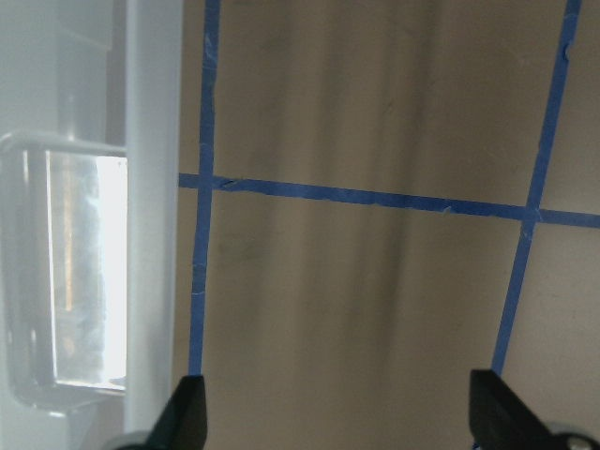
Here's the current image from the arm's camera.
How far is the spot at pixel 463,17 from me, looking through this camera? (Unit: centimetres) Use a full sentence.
The estimated depth of the spot at pixel 463,17 from the camera is 28.9 centimeters.
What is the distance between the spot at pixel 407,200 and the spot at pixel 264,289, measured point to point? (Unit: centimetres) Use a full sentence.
In the real scene, the spot at pixel 407,200 and the spot at pixel 264,289 are separated by 12.4 centimeters, point to point.
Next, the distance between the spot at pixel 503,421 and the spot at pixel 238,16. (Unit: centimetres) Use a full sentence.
The vector from the spot at pixel 503,421 to the spot at pixel 238,16 has a length of 27.1 centimeters.
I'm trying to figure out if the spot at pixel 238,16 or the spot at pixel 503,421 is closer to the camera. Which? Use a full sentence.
Between the spot at pixel 238,16 and the spot at pixel 503,421, the one that comes first in depth is the spot at pixel 503,421.
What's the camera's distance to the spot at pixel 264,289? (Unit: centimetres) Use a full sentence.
Measured from the camera, the spot at pixel 264,289 is 32.8 centimeters away.
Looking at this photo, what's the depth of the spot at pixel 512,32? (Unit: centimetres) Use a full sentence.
The distance from the camera to the spot at pixel 512,32 is 29.1 centimeters.
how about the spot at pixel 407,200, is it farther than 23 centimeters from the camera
Yep
